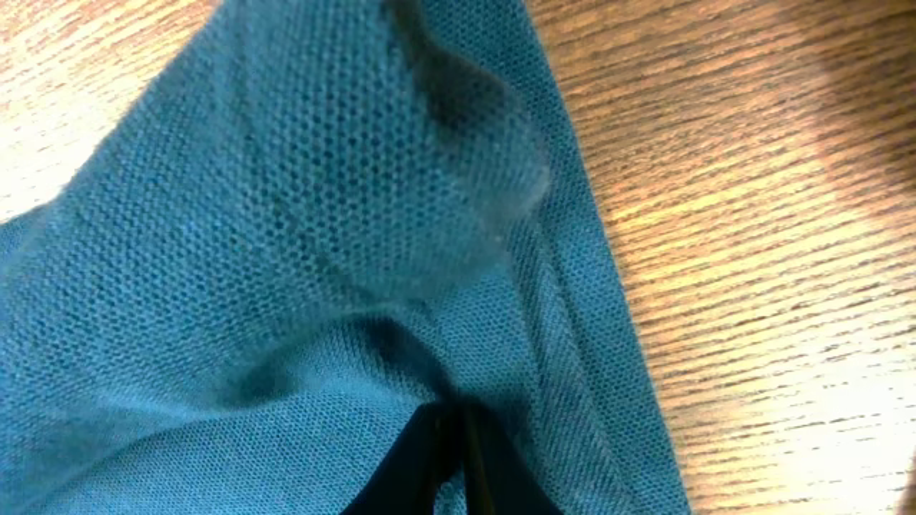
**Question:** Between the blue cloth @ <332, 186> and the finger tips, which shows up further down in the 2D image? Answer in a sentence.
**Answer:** The finger tips are further down in the 2D image.

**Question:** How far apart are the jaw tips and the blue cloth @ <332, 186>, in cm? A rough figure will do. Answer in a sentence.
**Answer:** The blue cloth @ <332, 186> lies roughly 7cm from the fingertips.

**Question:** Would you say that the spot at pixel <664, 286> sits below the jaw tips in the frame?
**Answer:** No.

